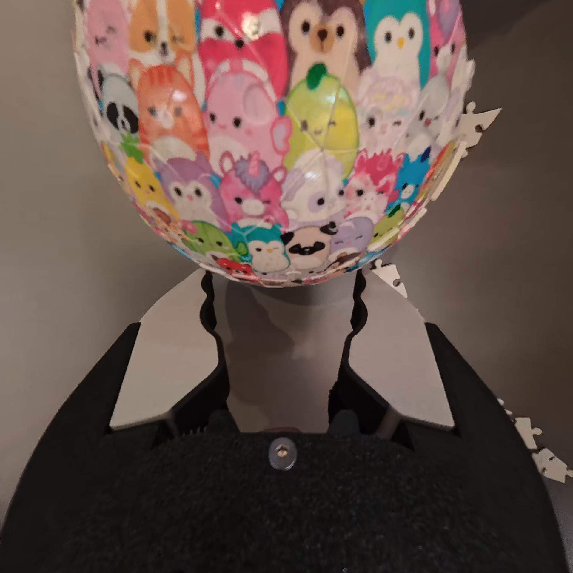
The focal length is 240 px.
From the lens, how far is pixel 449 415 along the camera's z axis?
5.9cm

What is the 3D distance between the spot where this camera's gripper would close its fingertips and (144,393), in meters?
0.095

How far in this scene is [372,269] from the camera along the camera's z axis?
179 millimetres

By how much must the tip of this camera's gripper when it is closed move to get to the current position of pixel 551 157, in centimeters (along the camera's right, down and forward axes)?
(20.1, -8.8, 3.8)

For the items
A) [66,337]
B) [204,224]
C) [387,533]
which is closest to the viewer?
[387,533]

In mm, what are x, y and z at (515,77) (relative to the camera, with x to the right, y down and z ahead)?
(165, -150, 173)

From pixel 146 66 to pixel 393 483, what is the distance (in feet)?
0.294

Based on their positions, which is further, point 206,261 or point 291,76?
point 206,261

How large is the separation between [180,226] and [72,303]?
160mm

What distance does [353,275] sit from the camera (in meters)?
0.181

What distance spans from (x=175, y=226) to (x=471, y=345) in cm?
23.0

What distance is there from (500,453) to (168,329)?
0.316 ft

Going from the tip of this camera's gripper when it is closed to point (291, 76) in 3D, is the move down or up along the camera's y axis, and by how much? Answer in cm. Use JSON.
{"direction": "up", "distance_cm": 2.6}

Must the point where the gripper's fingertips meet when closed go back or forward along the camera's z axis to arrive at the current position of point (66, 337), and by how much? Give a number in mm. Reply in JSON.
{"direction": "forward", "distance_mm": 25}

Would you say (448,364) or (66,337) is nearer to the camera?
(448,364)

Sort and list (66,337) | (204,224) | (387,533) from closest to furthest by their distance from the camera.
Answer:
(387,533) → (204,224) → (66,337)

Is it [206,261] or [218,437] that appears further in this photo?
[206,261]

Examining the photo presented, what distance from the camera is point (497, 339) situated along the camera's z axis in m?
0.195

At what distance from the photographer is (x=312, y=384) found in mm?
187

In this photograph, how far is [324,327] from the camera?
183mm

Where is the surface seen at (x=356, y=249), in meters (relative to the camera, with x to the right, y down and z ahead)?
(0.020, -0.011, 0.069)

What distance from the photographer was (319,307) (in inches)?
7.13

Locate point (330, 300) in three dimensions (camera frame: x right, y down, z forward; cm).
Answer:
(3.3, 1.0, 18.1)

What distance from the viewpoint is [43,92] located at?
15.1 centimetres

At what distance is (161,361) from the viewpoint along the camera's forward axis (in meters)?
0.073

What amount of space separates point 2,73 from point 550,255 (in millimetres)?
401

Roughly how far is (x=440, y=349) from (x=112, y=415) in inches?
3.72
